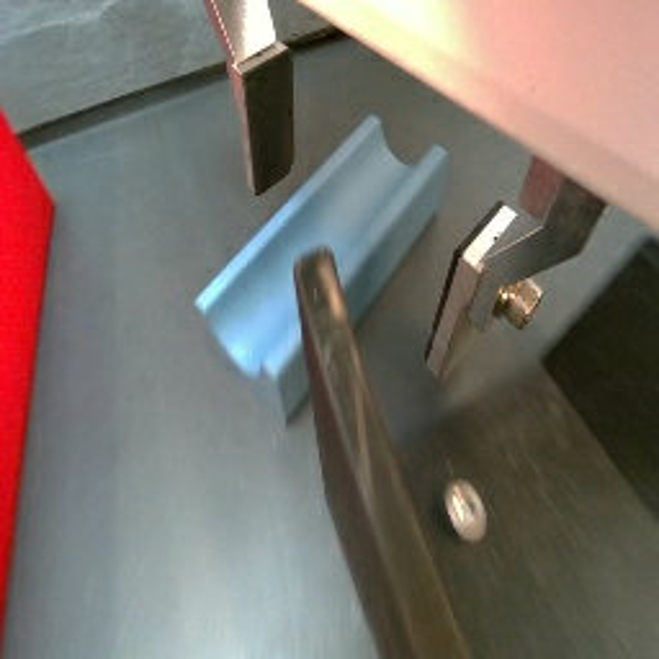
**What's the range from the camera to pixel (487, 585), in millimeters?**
That's 101 mm.

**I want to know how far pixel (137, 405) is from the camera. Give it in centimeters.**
Somewhere near 14.2 cm.

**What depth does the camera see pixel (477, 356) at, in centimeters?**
Looks like 14.1 cm.

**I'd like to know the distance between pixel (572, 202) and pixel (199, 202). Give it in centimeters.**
approx 15.6 cm

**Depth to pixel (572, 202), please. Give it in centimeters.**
Looks like 9.0 cm.

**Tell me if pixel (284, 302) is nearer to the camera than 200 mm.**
Yes.

